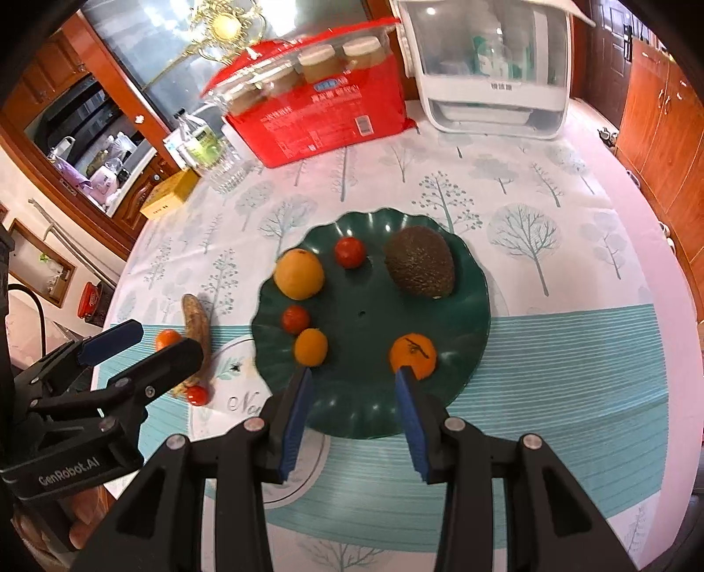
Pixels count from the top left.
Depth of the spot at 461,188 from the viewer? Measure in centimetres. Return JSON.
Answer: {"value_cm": 31.3}
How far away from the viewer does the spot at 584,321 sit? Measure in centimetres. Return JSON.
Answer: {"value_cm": 20.0}
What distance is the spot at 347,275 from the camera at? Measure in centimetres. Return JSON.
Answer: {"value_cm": 29.5}
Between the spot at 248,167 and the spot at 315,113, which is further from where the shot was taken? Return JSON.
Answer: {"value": "spot at 248,167"}
